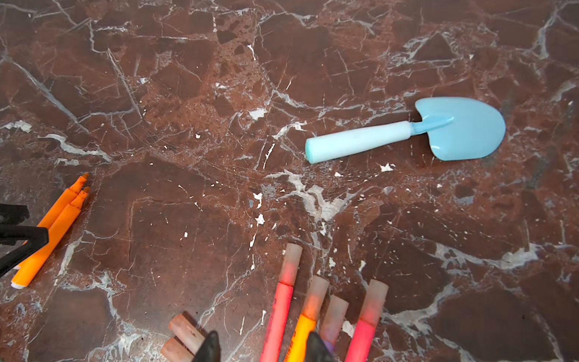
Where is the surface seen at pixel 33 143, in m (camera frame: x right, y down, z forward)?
(-0.350, -0.048, 0.309)

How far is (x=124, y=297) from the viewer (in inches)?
9.44

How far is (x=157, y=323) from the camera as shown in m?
0.231

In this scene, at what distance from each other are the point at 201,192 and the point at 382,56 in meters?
0.267

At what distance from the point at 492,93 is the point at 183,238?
368 millimetres

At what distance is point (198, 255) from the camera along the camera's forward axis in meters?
0.254

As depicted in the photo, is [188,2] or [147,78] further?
[188,2]

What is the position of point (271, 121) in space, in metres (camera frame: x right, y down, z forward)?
(-0.024, -0.065, 0.308)

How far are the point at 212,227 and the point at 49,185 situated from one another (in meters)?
0.227

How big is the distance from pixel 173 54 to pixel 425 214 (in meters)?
0.368

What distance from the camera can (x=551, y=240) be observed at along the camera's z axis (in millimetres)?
256

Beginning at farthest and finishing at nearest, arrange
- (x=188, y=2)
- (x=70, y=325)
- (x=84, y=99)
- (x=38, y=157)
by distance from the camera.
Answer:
1. (x=188, y=2)
2. (x=84, y=99)
3. (x=38, y=157)
4. (x=70, y=325)

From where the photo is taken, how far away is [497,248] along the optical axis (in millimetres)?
254

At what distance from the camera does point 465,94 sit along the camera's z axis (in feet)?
1.024

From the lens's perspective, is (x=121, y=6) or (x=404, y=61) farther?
(x=121, y=6)

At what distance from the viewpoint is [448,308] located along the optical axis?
0.774 ft

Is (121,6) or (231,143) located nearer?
(231,143)

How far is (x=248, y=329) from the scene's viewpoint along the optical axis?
0.751 ft

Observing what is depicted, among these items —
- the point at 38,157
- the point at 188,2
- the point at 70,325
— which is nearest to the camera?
the point at 70,325

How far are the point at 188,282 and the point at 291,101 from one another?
0.746ft

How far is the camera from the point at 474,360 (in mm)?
222

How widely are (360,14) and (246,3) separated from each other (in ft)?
0.523

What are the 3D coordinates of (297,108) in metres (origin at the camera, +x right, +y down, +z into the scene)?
(0.007, -0.080, 0.313)
